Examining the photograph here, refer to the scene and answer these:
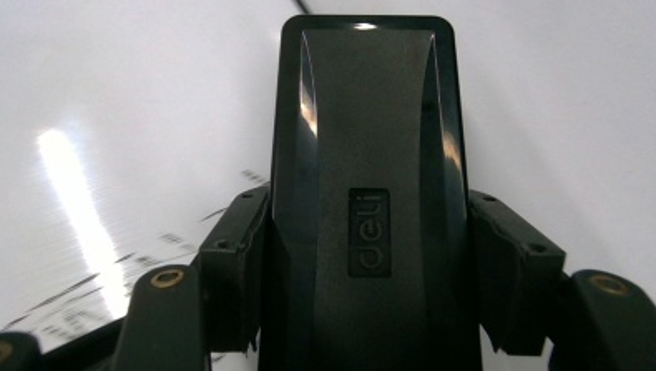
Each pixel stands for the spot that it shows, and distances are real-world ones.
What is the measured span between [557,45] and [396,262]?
0.141 meters

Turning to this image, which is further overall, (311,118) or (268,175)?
(268,175)

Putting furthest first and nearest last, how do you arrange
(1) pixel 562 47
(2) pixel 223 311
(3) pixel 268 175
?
1. (1) pixel 562 47
2. (3) pixel 268 175
3. (2) pixel 223 311

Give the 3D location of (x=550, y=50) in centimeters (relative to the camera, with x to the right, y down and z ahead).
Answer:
(9.5, -5.8, 15.4)

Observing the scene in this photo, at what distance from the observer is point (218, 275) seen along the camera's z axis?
6.1 cm

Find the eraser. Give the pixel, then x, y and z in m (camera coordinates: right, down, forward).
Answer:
(366, 153), at (0.008, -0.007, 0.079)

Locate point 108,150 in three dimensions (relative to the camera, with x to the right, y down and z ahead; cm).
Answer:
(-7.2, -1.2, 11.8)

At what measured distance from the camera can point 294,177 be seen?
0.078 m

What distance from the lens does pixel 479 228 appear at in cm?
7.4

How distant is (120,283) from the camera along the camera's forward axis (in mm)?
107

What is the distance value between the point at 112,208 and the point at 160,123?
3.2 centimetres

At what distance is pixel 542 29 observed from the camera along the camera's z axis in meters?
0.157

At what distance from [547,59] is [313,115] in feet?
0.409

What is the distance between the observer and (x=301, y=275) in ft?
0.233

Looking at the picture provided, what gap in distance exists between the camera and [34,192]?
11.2cm

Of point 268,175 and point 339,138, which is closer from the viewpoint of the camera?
point 339,138

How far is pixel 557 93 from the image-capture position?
0.485 ft
